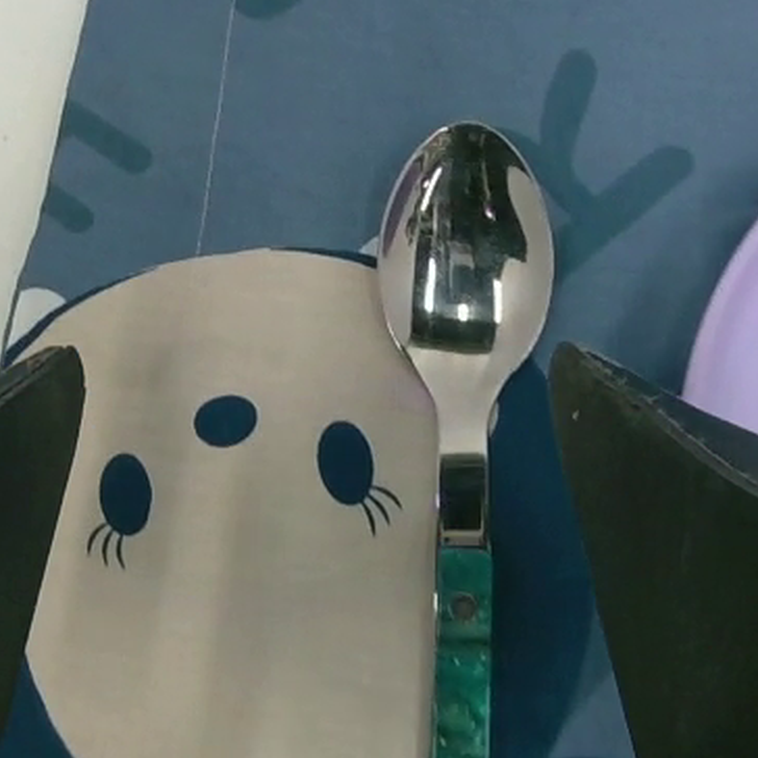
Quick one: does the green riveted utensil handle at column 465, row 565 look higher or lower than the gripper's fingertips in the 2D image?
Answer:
lower
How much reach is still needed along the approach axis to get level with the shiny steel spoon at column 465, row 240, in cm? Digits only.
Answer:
4.4
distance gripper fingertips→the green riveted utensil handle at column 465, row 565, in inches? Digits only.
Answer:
2.5
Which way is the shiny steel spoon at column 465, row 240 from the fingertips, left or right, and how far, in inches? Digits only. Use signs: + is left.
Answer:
-1.4
